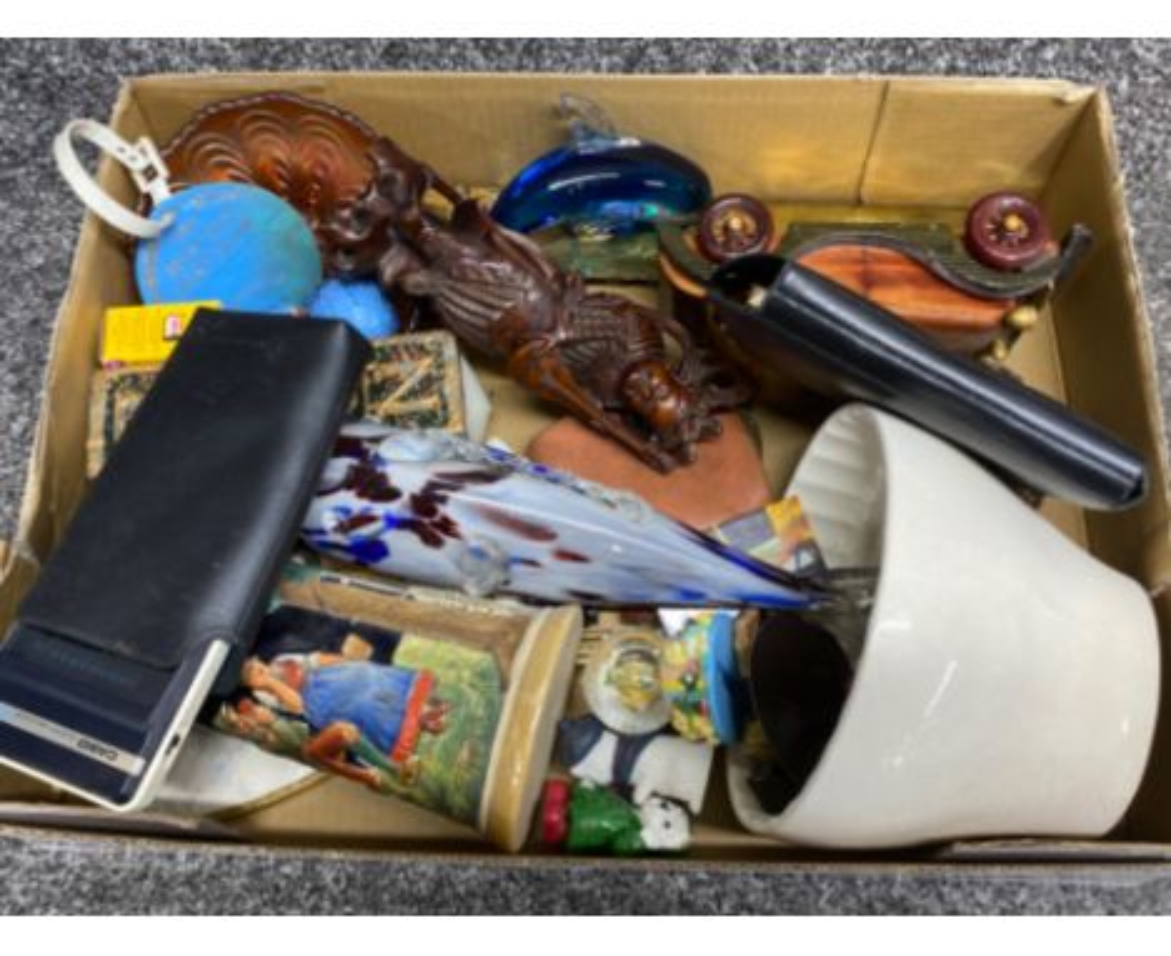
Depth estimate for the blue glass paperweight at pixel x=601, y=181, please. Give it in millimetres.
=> 745 millimetres
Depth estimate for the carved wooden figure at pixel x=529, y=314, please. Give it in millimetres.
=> 715 millimetres
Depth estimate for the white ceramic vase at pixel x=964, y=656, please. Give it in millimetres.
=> 582 millimetres
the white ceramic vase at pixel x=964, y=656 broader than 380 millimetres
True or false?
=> False
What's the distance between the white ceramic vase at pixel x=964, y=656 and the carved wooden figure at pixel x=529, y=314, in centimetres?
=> 24.2 centimetres
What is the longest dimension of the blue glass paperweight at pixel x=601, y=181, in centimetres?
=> 9.0 centimetres
